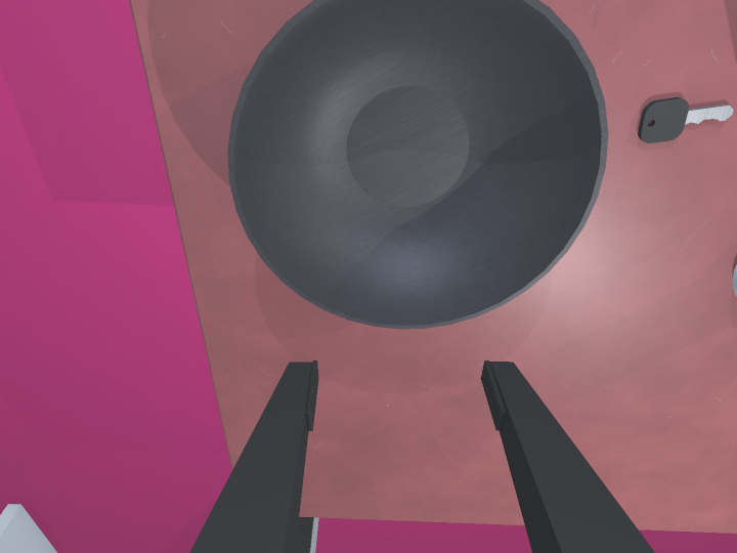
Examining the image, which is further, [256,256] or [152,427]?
[152,427]

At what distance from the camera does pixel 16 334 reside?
148.4 centimetres

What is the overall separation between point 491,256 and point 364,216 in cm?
8.5

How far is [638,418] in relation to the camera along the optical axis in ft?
1.35

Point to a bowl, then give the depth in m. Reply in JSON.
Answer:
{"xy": [417, 155], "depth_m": 0.268}

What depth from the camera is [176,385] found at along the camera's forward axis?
1.62 meters

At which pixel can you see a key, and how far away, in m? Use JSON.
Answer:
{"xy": [675, 118], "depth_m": 0.254}

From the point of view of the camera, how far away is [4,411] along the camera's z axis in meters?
1.72

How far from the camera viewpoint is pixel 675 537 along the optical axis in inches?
86.99

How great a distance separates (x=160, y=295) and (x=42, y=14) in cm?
76.0

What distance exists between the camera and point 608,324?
13.67 inches

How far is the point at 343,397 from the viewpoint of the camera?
0.40 meters

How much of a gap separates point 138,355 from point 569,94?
163.9cm

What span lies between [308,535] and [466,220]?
4.783ft

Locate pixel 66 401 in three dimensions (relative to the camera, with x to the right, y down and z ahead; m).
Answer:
(-1.151, 0.477, 1.679)

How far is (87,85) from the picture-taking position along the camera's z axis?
3.390 feet

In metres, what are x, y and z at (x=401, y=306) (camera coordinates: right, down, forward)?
(0.021, 0.019, 0.280)

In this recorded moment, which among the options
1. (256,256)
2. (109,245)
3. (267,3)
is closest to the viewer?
(267,3)

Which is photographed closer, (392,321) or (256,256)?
(392,321)
